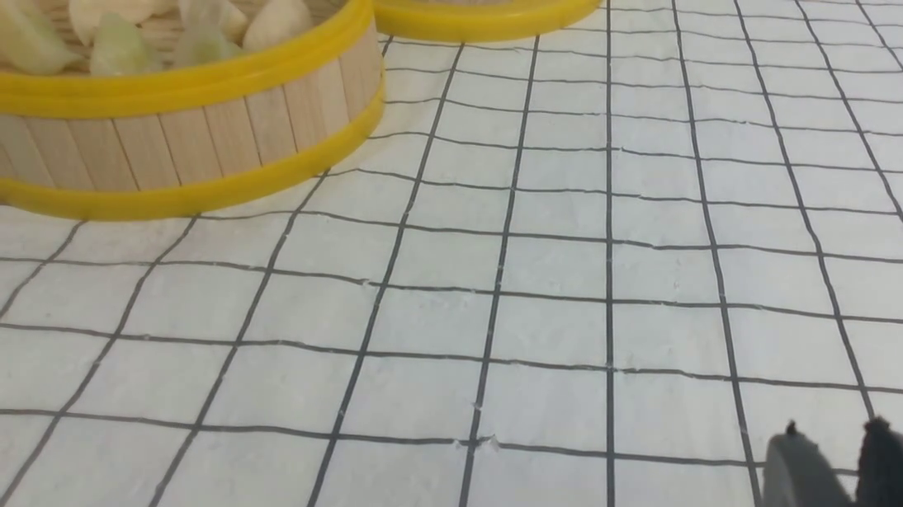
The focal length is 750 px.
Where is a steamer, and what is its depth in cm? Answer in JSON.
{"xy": [191, 132], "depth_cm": 33.5}
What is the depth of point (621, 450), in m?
0.26
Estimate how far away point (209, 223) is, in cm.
34.5
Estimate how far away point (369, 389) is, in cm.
27.7
